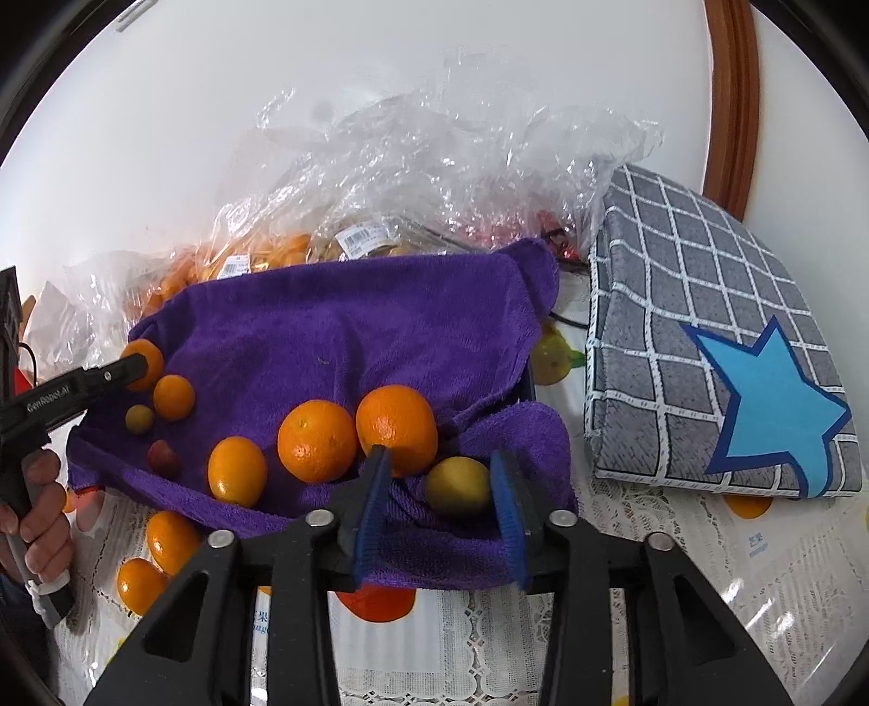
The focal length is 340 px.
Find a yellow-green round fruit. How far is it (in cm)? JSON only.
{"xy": [458, 484], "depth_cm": 12.5}
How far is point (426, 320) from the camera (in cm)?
23.7
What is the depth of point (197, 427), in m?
0.18
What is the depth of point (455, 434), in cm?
15.2
